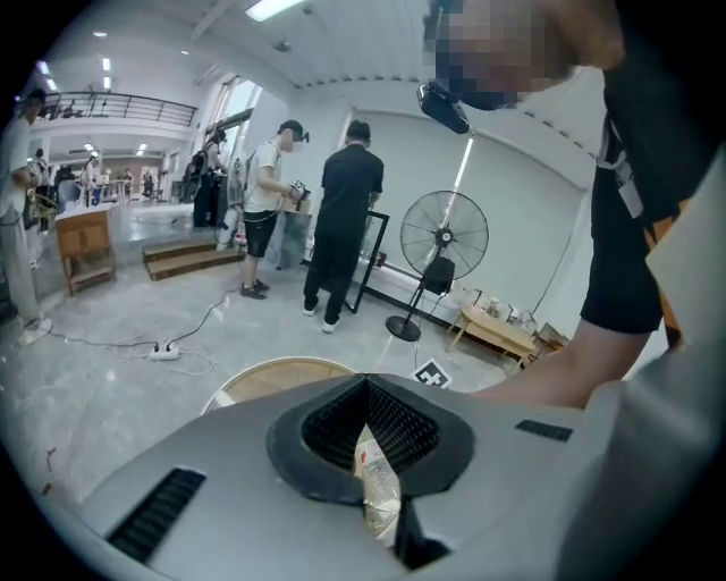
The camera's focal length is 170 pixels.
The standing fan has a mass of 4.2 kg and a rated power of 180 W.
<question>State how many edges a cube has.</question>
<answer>A cube has 12 edges.</answer>
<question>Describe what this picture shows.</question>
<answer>A fisheye view from a gripper holding a small packet shows a bright, white-walled room with several people, a large fan, wooden furniture and cables on the floor.</answer>
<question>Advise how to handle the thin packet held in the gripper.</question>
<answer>Grip it lightly to avoid tearing it.</answer>
<question>Of pixel (214, 376) and pixel (515, 314), is the latter farther from the camera? Answer yes or no.</question>
<answer>Yes</answer>
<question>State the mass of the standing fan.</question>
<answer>4.2 kg</answer>
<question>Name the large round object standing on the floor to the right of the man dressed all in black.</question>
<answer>a pedestal fan</answer>
<question>pixel (398, 211) or pixel (455, 270) nearer to camera</question>
<answer>Pixel (455, 270) is nearer.</answer>
